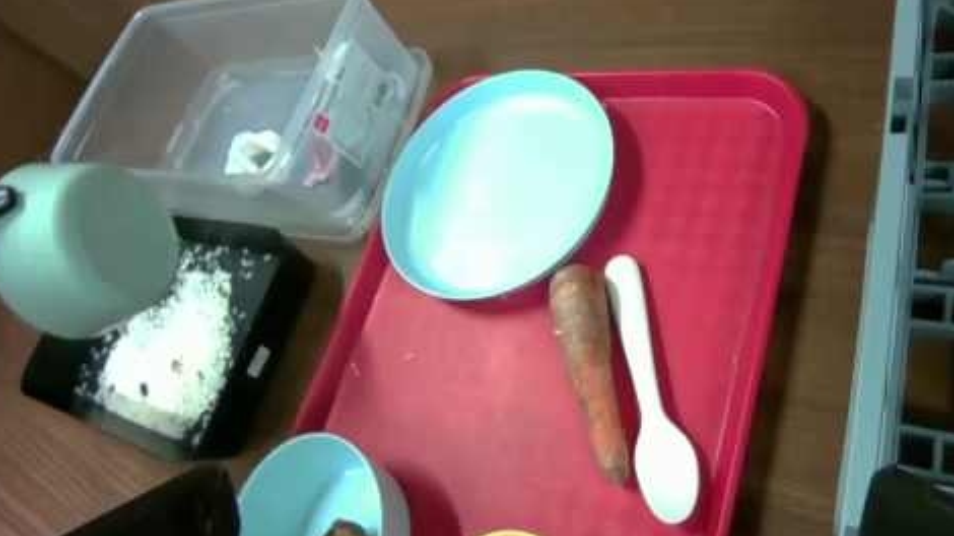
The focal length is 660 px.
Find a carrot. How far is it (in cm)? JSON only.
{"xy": [577, 295], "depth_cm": 38.5}
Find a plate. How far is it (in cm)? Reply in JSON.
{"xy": [500, 179], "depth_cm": 48.7}
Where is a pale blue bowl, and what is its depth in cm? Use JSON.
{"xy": [315, 484], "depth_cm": 42.4}
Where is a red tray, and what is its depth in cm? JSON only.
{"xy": [441, 388], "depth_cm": 43.6}
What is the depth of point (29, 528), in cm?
55.4
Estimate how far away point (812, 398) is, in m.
0.341
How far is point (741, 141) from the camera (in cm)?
41.9
